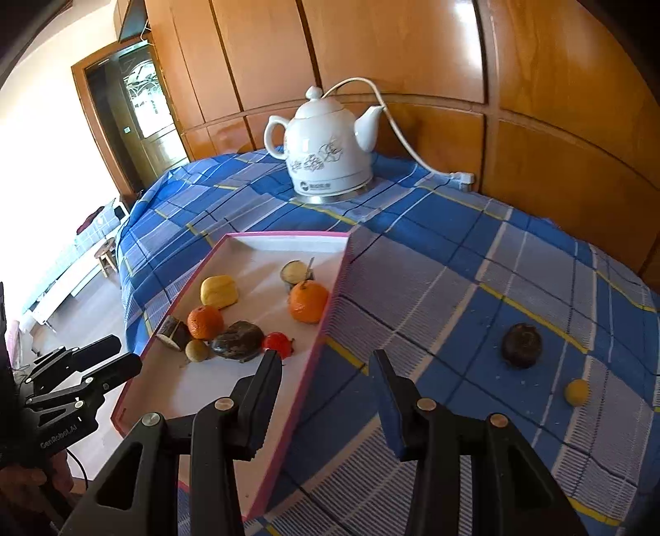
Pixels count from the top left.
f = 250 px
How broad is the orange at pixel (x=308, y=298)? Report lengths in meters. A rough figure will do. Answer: It measures about 0.04 meters.
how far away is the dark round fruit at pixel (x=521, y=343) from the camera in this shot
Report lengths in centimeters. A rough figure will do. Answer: It's roughly 17 centimeters from the lens.
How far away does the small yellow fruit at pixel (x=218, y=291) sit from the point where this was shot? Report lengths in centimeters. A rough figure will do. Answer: It's about 27 centimeters away.
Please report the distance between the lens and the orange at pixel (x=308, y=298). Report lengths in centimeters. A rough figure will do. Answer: It's 23 centimeters away.
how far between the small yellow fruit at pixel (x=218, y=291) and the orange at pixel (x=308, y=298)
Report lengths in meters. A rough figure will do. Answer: Around 0.12 meters.
